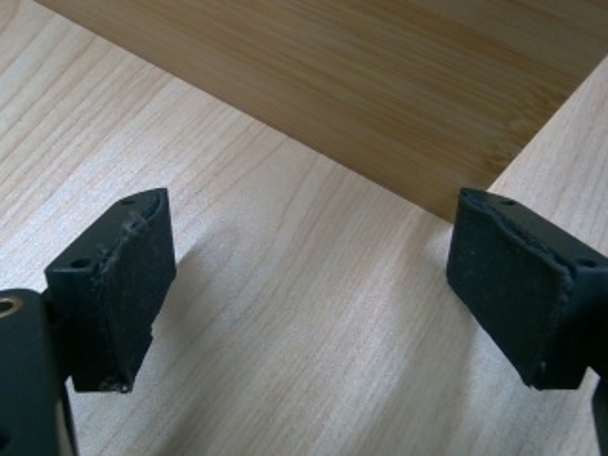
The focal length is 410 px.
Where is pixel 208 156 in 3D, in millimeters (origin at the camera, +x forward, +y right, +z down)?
(116, -27, -20)

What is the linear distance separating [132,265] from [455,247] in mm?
66

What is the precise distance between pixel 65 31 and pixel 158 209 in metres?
0.097

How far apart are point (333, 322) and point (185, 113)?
7.5 centimetres

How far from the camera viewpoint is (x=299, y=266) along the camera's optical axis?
4.08 inches

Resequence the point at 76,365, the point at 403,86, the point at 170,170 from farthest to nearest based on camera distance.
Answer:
the point at 170,170
the point at 403,86
the point at 76,365

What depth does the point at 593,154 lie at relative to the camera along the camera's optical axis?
0.411ft

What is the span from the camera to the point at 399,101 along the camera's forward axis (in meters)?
0.088

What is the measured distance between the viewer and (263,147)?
0.119 metres

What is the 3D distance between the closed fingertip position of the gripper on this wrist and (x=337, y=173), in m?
0.018

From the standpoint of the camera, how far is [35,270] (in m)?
0.099

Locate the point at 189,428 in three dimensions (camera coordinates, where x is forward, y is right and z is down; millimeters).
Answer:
(86, -25, 43)

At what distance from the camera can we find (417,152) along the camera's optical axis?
97 mm

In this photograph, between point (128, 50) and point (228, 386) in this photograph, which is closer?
point (228, 386)

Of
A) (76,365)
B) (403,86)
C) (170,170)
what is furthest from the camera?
(170,170)

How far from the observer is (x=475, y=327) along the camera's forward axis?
100 millimetres

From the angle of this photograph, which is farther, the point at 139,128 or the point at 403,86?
the point at 139,128

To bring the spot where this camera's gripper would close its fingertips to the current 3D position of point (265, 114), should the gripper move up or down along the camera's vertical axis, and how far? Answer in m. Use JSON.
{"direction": "up", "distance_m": 0.035}

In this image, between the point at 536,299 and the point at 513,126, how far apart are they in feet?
0.107

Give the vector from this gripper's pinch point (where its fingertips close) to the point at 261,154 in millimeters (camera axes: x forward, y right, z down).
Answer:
(5, -17, -23)

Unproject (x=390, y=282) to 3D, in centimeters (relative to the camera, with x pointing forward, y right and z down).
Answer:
(10.3, 2.1, 1.3)

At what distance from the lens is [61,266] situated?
0.059 m

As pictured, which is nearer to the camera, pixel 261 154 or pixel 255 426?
pixel 255 426

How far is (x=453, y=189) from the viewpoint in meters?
0.100

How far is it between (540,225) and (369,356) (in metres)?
0.045

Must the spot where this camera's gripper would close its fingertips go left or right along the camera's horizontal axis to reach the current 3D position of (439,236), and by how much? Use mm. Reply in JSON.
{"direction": "right", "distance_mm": 31}
